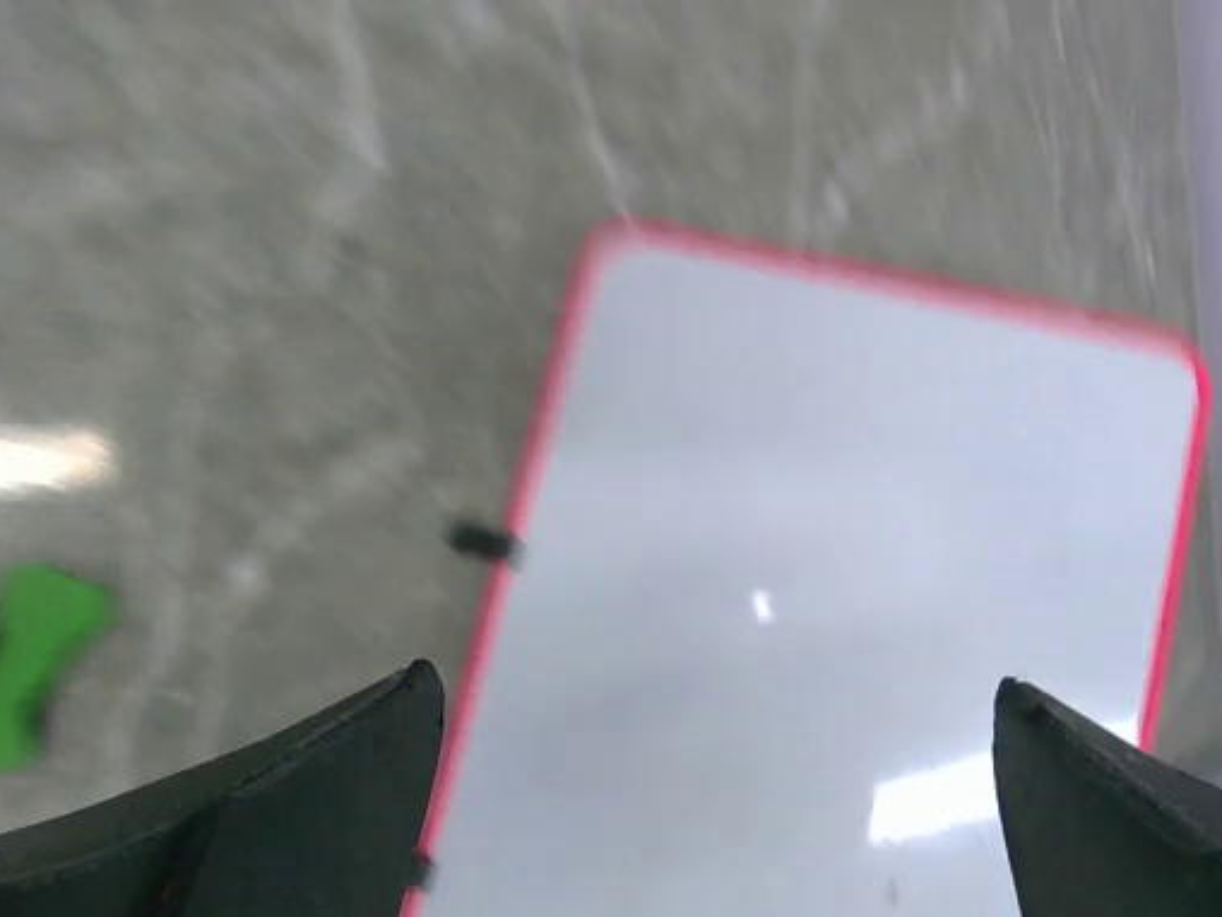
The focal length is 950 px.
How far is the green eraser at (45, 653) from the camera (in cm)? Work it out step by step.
Physical size: about 7.4 cm
Edges: (26, 761), (61, 571)
Size in pixels = sqrt((61 - 26)^2 + (761 - 571)^2) = 193 px
Distance = focal length * physical size / size in pixels = 950 * 7.4 / 193 = 36.4 cm
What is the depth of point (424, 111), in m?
0.439
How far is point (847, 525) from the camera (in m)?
0.443
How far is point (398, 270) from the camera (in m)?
0.433
